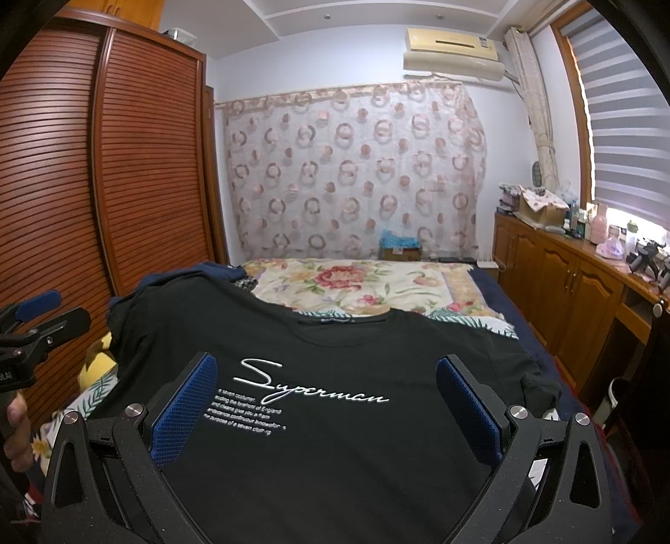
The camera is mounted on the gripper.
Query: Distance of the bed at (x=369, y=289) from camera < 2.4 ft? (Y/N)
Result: N
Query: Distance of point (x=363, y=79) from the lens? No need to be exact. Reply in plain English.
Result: Depth: 6 ft.
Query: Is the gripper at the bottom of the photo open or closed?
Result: It is open.
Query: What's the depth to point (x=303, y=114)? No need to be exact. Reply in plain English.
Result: Point (x=303, y=114) sits about 6 ft away.
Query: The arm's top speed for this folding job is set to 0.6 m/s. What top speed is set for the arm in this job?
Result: 0.6 m/s
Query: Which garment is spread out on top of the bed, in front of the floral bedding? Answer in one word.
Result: Shirt
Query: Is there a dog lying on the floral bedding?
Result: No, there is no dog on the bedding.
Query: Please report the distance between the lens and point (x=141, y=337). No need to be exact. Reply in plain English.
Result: I'd estimate 1 ft.
